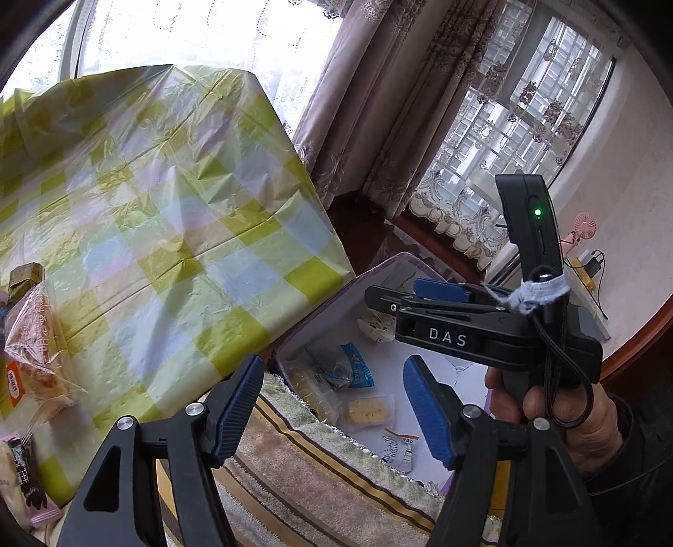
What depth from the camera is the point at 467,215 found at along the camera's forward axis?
1.444 m

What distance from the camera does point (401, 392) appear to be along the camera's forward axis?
0.371 meters

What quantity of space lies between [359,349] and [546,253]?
0.320 m

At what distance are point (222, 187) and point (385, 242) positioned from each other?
58.22 inches

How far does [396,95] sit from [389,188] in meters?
0.607

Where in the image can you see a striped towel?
(295, 463)

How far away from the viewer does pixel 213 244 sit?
0.253 metres

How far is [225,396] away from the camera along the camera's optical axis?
8.1 cm

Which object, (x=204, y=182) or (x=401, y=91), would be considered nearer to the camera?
(x=204, y=182)

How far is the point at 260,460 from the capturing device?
11.8 centimetres

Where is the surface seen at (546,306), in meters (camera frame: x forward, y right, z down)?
(0.090, 0.100, 0.007)

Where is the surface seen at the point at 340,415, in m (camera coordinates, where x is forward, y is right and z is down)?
(0.318, 0.011, 0.166)

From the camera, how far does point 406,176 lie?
54.62 inches

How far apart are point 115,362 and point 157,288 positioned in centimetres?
8.0

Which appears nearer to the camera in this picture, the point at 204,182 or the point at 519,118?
the point at 204,182

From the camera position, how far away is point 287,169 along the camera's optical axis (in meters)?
0.295

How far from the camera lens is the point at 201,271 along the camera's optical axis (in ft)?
0.748

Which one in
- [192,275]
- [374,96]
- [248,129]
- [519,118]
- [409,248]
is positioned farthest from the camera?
[409,248]
